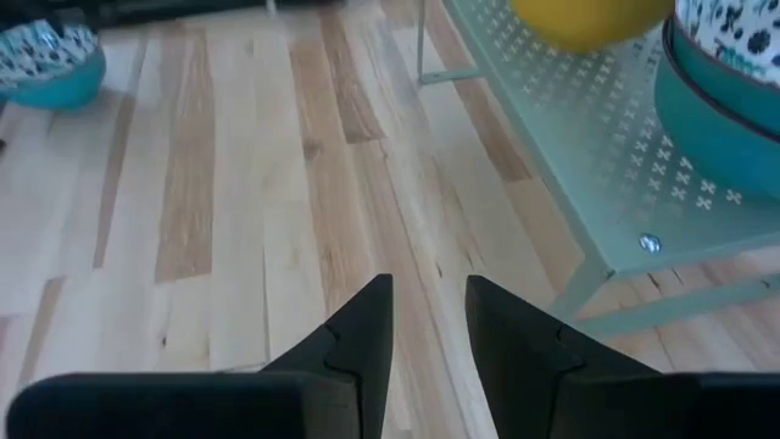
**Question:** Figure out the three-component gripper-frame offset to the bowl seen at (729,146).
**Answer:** Move 11.8 centimetres right, 3.1 centimetres up and 5.6 centimetres forward.

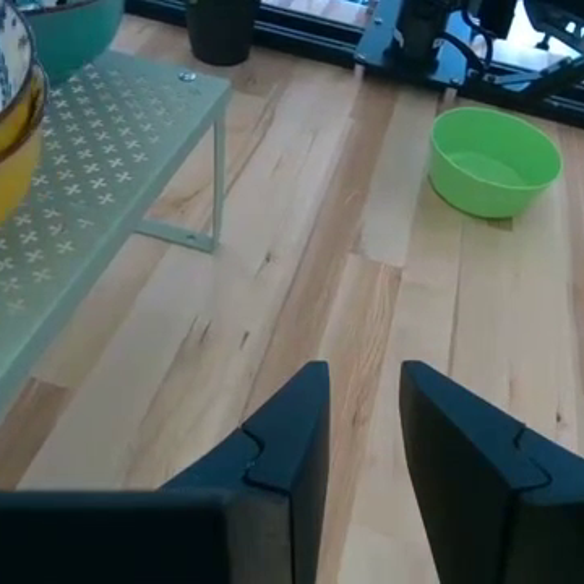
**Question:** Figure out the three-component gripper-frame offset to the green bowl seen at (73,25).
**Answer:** Move 12.8 centimetres left, 9.3 centimetres up and 18.1 centimetres forward.

